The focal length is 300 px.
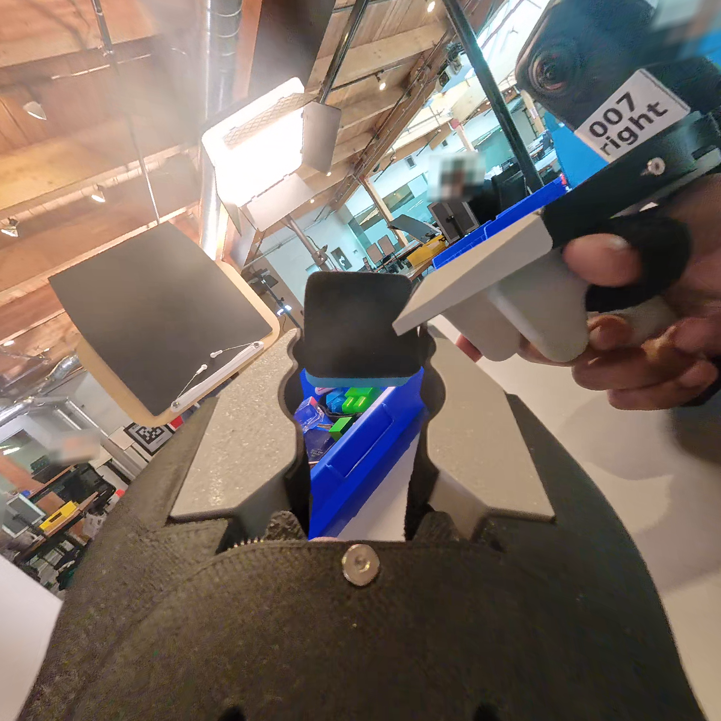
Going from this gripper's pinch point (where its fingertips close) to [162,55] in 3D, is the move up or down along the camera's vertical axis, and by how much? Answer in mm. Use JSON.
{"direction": "up", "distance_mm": 2597}

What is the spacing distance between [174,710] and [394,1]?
596.8 centimetres

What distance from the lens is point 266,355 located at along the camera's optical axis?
109 millimetres

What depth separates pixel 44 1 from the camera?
171.7 cm

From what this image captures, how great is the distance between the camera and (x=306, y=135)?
673 millimetres

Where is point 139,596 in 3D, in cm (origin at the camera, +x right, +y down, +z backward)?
(-3.6, 3.9, -5.0)

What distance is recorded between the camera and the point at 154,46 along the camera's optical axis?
248.7cm

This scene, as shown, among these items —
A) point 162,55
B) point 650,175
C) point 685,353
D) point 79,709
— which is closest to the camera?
point 79,709

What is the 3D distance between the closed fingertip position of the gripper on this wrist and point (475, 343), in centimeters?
7.0

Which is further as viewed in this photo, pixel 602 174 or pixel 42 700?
pixel 602 174

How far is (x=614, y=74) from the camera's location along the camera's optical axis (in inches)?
5.44

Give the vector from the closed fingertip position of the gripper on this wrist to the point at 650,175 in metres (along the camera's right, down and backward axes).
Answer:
(0.098, -0.046, 0.050)

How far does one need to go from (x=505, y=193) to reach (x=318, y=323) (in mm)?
2585

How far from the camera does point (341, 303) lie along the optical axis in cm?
12.8

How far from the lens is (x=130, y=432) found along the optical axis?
2.466 meters

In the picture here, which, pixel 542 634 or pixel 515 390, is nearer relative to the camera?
pixel 542 634

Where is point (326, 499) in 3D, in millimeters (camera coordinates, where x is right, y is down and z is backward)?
(-29, 118, -257)

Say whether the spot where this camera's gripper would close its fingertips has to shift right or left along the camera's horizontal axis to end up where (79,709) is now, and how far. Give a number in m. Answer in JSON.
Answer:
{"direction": "left", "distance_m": 0.035}

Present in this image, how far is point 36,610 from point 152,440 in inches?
108.97

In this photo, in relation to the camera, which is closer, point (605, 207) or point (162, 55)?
point (605, 207)

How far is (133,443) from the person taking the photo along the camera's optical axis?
4.751 metres

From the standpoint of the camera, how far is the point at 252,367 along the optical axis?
0.340 feet

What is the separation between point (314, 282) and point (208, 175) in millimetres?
3983

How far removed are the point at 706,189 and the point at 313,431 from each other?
1.476ft

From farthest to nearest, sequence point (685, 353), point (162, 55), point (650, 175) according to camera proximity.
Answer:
1. point (162, 55)
2. point (685, 353)
3. point (650, 175)

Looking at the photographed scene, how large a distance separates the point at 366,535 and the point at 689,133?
0.895ft

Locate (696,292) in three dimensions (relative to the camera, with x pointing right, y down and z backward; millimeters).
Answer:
(144, -29, -129)
